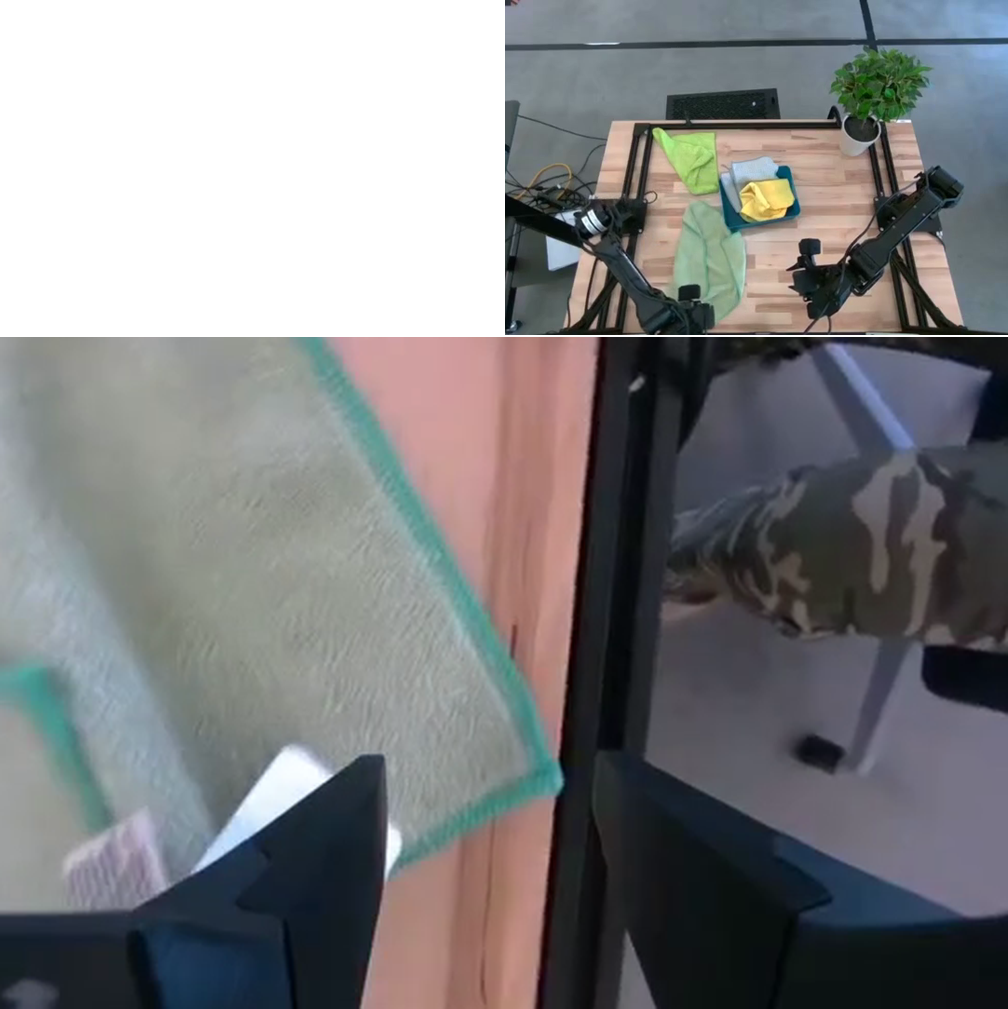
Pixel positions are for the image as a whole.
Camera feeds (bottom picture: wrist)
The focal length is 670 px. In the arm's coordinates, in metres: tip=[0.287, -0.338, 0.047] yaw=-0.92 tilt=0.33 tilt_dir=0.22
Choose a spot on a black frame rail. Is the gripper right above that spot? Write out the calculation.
Black frame rail: at (595, 599)
Going straight down, the gripper lands at: (439, 735)
Error right in the picture ≈ 0.040 m
Error up in the picture ≈ 0.033 m
Picture right, in the arm's axes = (cos(yaw), sin(yaw)) = (cos(-0.92), sin(-0.92)) = (0.606, -0.796)
Picture up, in the arm's axes = (-sin(yaw), cos(yaw)) = (0.796, 0.606)
Move = error right · picture right + error up · picture up = 0.040 · (0.606, -0.796) + 0.033 · (0.796, 0.606) = (0.051, -0.012) m
Goal = tip + move = (0.287, -0.338) + (0.051, -0.012) = (0.338, -0.350) m
Length of the move = √(0.051² + (-0.012)²) = 0.052 m
Lined up (within 0.02 m)? 0.052 ≥ 0.02, so no
